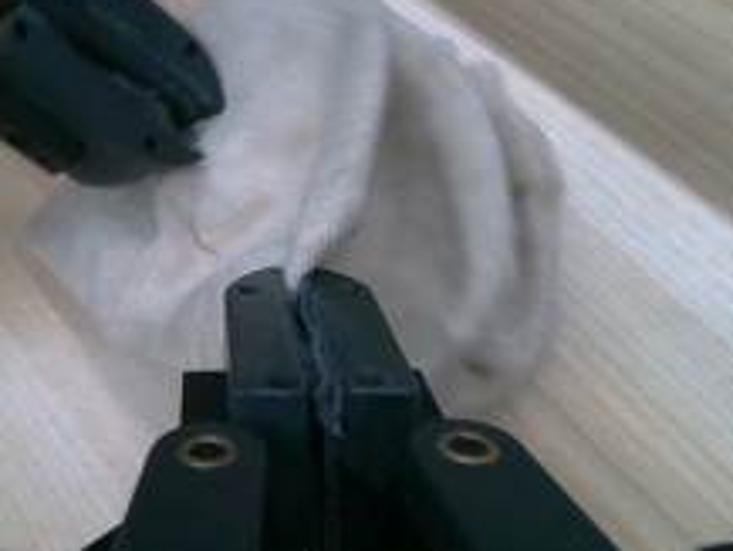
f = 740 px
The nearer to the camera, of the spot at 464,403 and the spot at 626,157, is the spot at 464,403.
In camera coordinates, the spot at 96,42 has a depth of 11.7 centimeters.
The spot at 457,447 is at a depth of 6.5 centimeters.
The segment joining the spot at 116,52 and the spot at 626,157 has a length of 10.1 centimeters.
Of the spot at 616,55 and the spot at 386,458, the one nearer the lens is the spot at 386,458.
